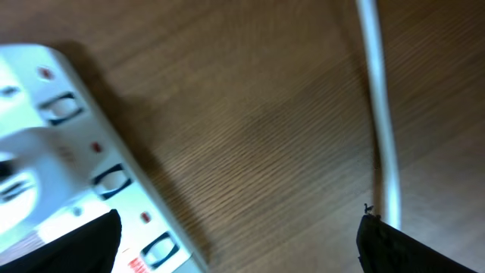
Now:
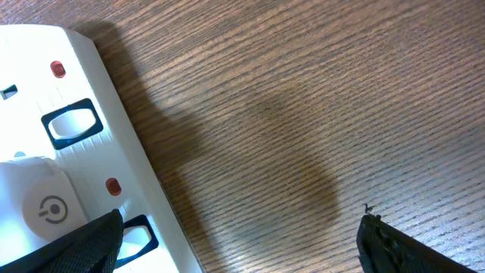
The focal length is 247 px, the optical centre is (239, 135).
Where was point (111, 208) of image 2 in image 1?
[97, 162]
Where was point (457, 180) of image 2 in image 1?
[304, 118]
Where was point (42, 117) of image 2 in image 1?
[38, 107]
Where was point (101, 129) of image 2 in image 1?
[83, 111]
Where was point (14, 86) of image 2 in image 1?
[10, 87]
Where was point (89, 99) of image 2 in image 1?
[71, 93]
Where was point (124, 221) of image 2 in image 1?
[107, 168]
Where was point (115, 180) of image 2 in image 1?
[97, 143]
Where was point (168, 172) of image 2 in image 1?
[131, 139]
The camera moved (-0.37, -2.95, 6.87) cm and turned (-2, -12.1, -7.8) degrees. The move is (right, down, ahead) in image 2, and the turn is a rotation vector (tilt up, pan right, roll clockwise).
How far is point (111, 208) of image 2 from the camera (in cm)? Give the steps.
In image 1: (97, 162)
Lens distortion: small
With the camera's turn undone = (97, 162) rotated by (2, 12.1, 7.8) degrees = (158, 137)
Parallax in y = 137 − 208 = -71 px
Pixels from centre = 137 − 135 = 2 px
Depth = (focal length × move down − pixels from centre × move ahead) ÷ parallax = (247 × (-2.95) − 2 × 6.87) ÷ (-71) = (-728.65 − 13.74) ÷ (-71) = -742.39 ÷ (-71) = 10.5 cm
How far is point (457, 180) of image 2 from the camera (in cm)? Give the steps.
In image 1: (304, 118)
Lens distortion: small
With the camera's turn undone = (304, 118) rotated by (2, 12.1, 7.8) degrees = (367, 121)
Parallax in x = 367 − 457 = -90 px
Pixels from centre = 367 − 239 = 128 px
Depth = (focal length × move right − pixels from centre × move ahead) ÷ parallax = (247 × (-0.37) − 128 × 6.87) ÷ (-90) = (-91.39 − 879.36) ÷ (-90) = -970.75 ÷ (-90) = 10.8 cm
